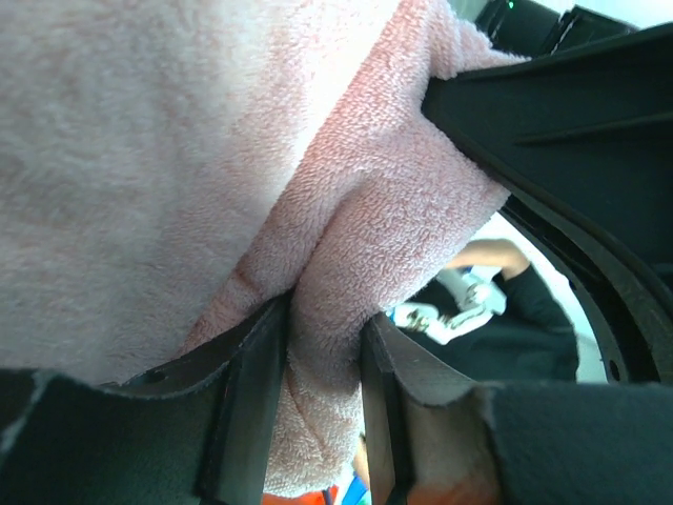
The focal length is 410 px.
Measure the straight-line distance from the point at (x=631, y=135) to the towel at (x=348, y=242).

8.5cm.

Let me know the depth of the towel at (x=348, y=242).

12.2cm.

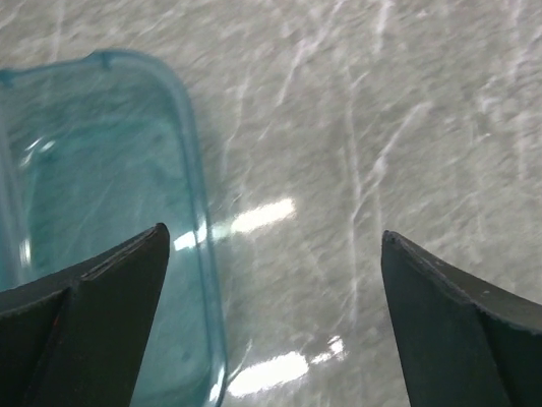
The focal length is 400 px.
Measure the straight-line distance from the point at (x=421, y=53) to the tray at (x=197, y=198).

29.8cm.

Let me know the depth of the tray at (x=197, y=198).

43.7cm.

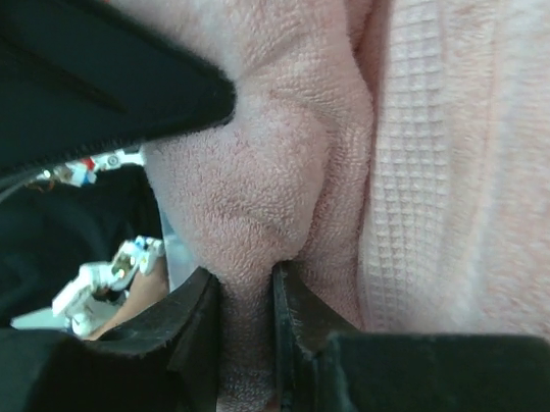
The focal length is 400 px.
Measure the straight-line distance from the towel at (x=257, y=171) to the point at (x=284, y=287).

3.2cm.

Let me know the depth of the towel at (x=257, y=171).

10.9cm.

